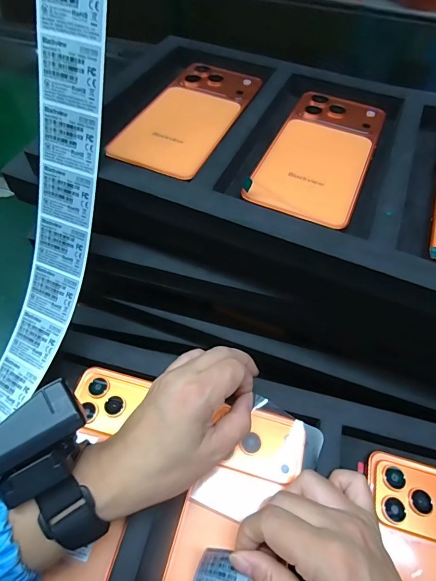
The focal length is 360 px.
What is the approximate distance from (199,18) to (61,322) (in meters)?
1.22

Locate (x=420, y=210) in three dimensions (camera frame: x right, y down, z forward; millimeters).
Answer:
(145, -57, 256)

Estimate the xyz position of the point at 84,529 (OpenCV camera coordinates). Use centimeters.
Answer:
(-7.4, 13.3, 19.9)

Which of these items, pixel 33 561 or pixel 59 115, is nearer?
pixel 33 561

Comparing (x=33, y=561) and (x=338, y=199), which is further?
(x=338, y=199)

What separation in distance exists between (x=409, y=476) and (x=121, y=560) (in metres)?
0.20

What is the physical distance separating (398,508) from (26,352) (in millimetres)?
289

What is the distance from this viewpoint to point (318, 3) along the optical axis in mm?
1013

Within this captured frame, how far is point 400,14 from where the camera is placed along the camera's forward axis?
0.98m

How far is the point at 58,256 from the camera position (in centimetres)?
26.2

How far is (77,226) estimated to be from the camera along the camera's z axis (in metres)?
0.25

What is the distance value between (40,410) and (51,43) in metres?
0.21

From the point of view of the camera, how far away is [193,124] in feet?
0.96

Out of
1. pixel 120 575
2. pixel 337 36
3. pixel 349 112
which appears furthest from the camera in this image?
pixel 337 36

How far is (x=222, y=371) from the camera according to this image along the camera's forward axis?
23.5cm

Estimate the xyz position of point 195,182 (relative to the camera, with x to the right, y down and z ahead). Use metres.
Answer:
(-0.015, -0.071, 0.236)

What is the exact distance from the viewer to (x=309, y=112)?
308 millimetres

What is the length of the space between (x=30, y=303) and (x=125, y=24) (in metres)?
1.10

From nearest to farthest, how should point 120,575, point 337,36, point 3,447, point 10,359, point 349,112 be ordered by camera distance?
point 3,447 → point 120,575 → point 10,359 → point 349,112 → point 337,36

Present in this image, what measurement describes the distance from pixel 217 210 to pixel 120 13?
1.10m

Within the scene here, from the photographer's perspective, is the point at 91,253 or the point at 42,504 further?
the point at 91,253

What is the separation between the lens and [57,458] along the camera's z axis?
0.622ft

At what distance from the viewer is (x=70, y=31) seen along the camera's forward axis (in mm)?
203
